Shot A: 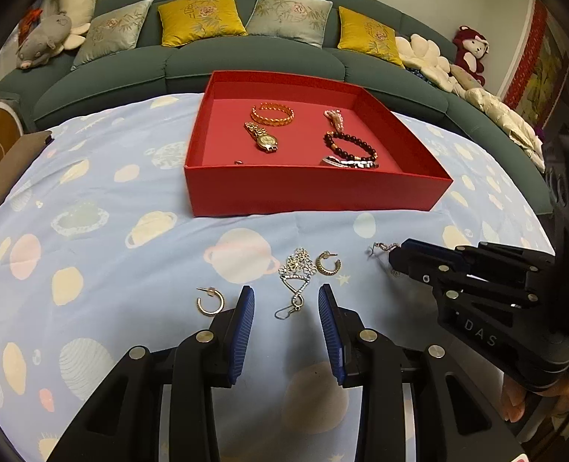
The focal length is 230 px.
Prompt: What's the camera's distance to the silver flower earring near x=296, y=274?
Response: 0.153 meters from the camera.

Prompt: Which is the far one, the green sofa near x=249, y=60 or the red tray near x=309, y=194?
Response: I think the green sofa.

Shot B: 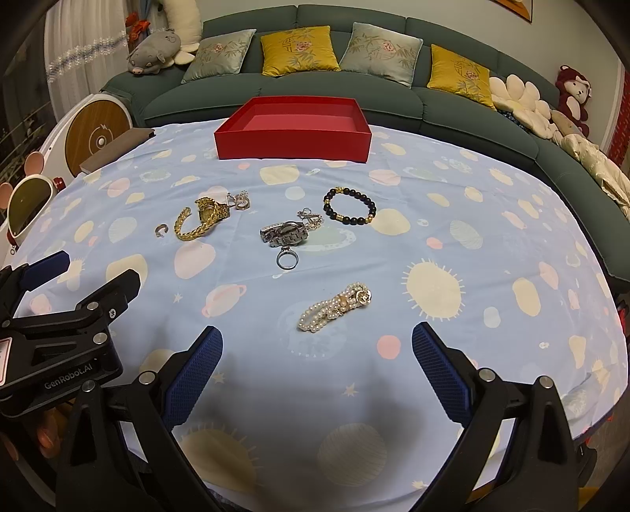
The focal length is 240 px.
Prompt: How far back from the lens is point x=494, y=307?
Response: About 0.189 meters from the camera.

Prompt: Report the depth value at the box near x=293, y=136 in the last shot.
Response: Around 0.317 meters.

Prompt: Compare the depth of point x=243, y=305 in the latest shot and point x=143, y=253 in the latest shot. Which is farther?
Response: Probably point x=143, y=253 in the latest shot.

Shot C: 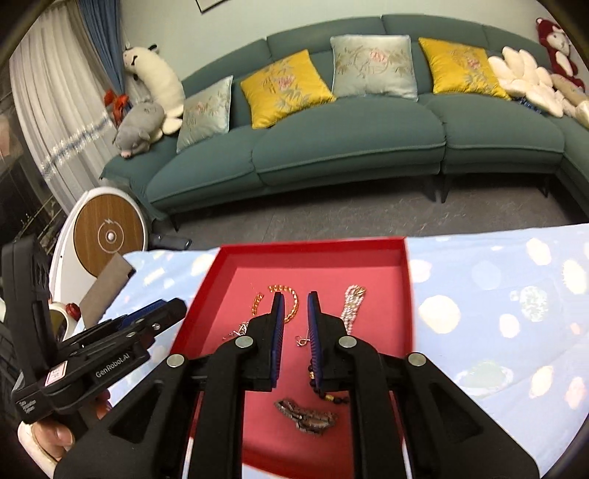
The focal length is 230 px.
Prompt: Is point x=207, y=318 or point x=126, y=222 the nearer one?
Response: Point x=207, y=318, by the look of it.

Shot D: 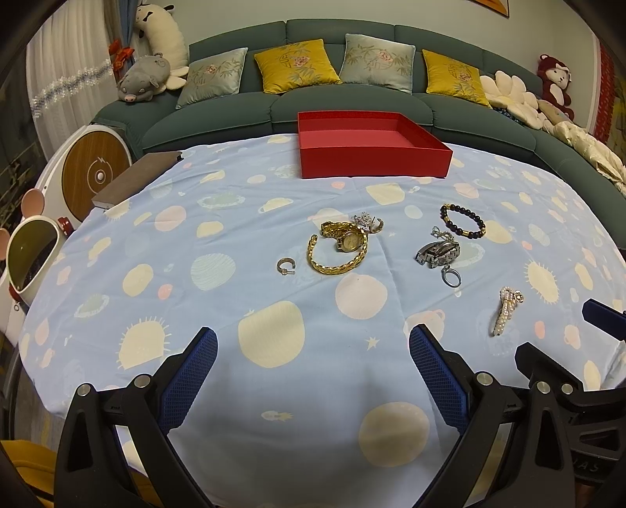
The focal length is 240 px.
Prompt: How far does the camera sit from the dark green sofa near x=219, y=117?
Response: 0.860 meters, roughly.

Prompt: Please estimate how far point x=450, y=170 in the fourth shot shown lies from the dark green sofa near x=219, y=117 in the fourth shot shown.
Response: My estimate is 0.948 meters.

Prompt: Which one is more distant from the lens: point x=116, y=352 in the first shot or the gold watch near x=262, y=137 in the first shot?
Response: The gold watch near x=262, y=137 in the first shot is deeper.

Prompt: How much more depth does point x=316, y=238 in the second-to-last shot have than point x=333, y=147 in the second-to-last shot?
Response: Just about 0.198 meters.

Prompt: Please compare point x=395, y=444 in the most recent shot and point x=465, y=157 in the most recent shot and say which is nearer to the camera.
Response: Point x=395, y=444 in the most recent shot is nearer the lens.

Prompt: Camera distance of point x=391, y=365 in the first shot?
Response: 0.059 meters, roughly.

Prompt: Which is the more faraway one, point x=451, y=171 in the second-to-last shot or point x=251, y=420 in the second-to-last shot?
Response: Point x=451, y=171 in the second-to-last shot.

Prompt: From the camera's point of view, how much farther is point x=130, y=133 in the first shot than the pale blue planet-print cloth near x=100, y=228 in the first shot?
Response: That's about 0.079 meters.

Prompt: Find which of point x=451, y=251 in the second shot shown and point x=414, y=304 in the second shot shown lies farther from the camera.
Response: Point x=451, y=251 in the second shot shown is farther.

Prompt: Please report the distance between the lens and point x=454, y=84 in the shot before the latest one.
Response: Roughly 0.641 meters.

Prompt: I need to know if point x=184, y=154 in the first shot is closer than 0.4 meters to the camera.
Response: yes

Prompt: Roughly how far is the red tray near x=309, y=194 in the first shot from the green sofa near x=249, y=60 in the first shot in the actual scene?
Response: About 0.776 meters, straight-line.

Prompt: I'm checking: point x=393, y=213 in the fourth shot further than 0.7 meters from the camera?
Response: no

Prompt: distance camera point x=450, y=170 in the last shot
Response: 0.356 meters, roughly.

